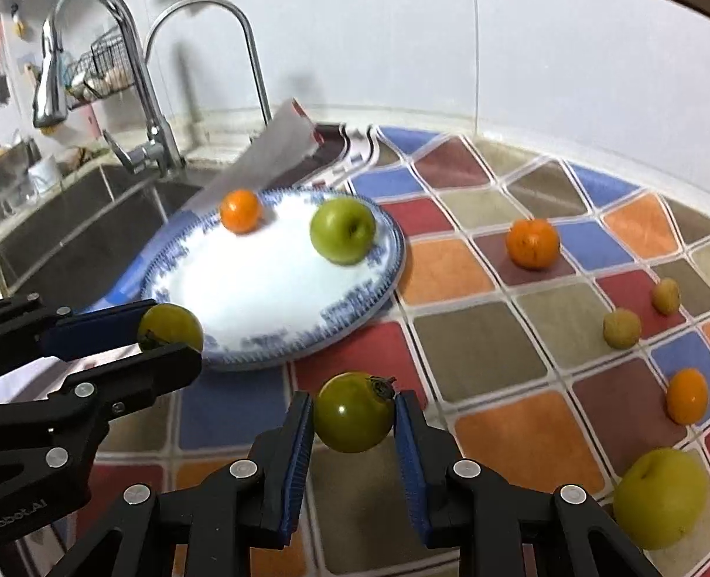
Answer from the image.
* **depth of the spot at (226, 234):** 326mm.
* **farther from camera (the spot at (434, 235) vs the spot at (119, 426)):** The spot at (434, 235).
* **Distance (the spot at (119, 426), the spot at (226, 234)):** 201mm.
